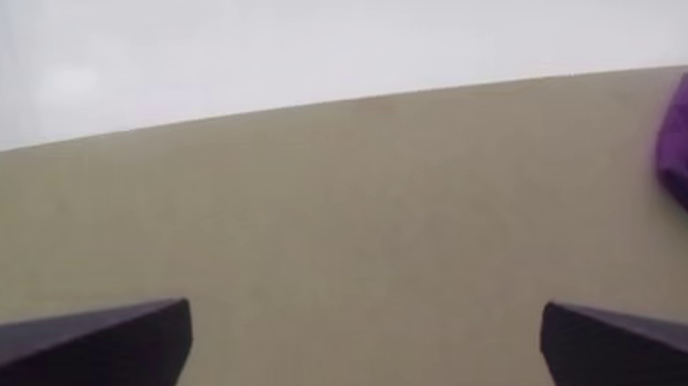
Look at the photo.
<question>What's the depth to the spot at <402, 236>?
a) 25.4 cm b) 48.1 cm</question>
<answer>b) 48.1 cm</answer>
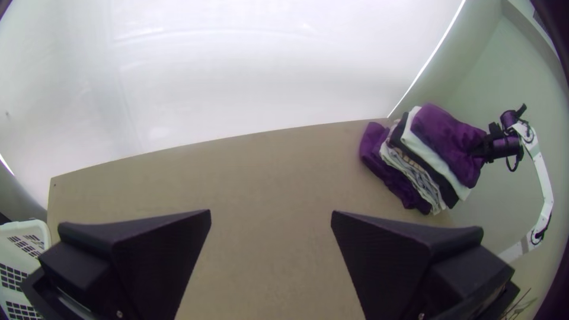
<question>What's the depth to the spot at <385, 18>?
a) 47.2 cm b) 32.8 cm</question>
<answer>a) 47.2 cm</answer>
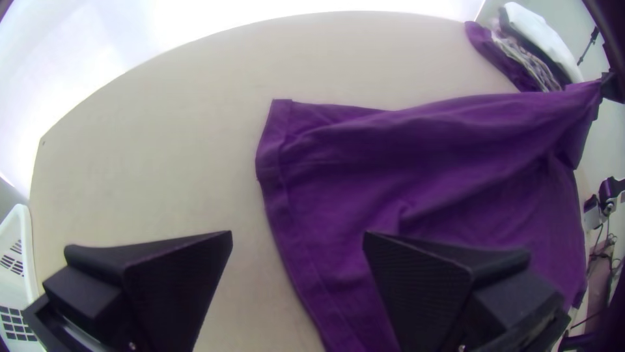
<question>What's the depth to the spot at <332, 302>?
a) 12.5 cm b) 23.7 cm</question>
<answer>a) 12.5 cm</answer>
